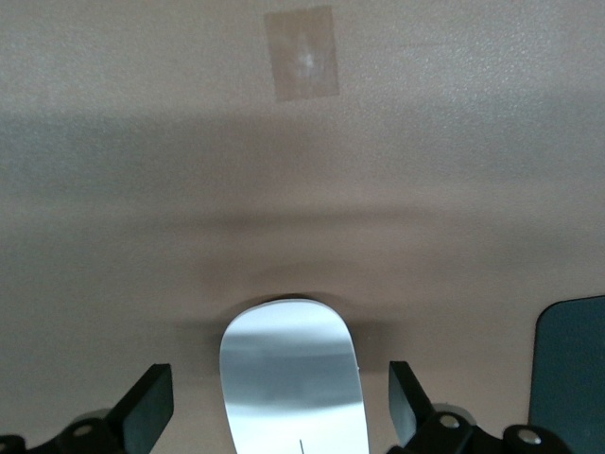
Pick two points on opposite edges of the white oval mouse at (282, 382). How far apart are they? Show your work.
Actual size ~ 5.9 cm
Edges: (223, 391), (357, 372)
Size in pixels = sqrt((357 - 223)**2 + (391 - 372)**2) = 135 px
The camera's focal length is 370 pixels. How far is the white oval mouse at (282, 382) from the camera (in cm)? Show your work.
Depth = focal length * actual size / size in pixels = 370 * 5.9 / 135 = 16.2 cm
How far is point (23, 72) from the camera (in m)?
0.132
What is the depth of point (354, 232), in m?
0.154
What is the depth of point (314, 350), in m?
0.158
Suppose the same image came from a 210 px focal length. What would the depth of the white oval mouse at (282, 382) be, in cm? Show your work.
Depth = focal length * actual size / size in pixels = 210 * 5.9 / 135 = 9.2 cm
